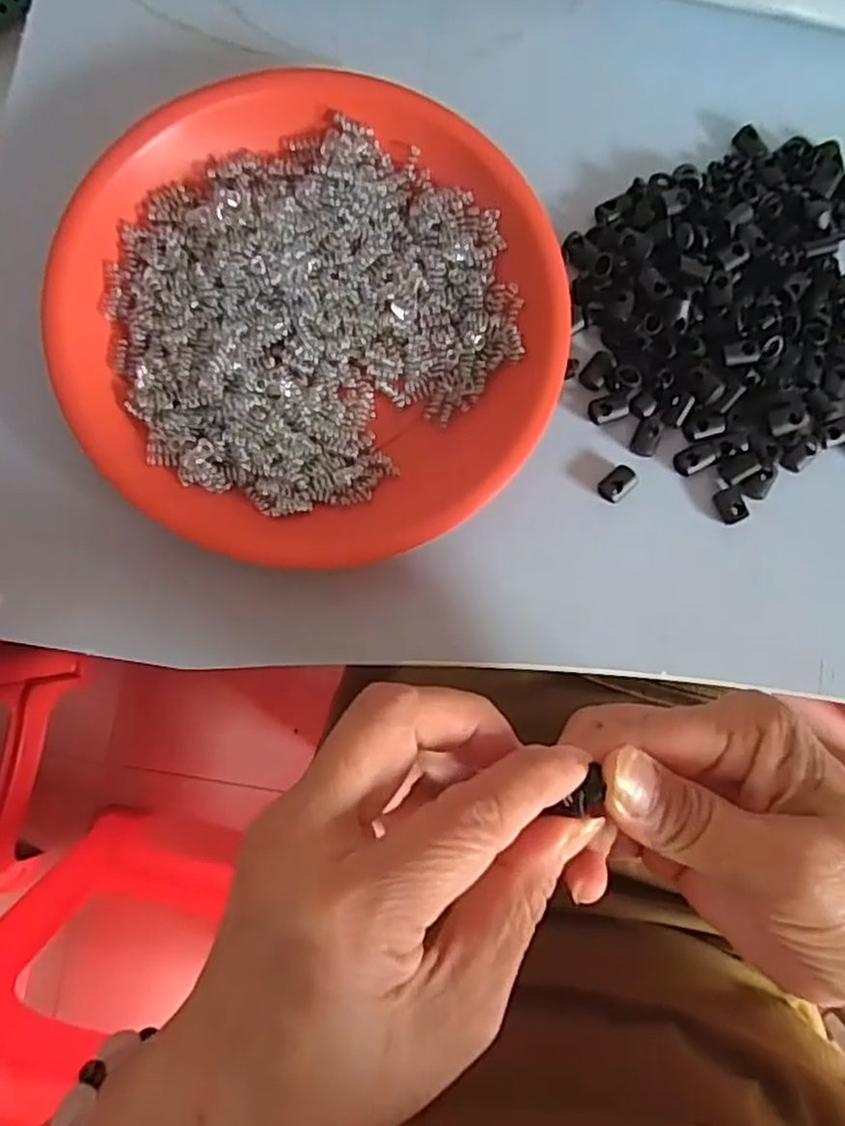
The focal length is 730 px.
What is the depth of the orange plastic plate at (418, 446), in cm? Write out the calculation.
Opposite edges: (39, 318), (568, 318)
Actual size ≈ 20.8 cm
Apparent size = 568 - 39 = 529 px
Distance = focal length · actual size / apparent size = 730 · 20.8 / 529 = 28.7 cm
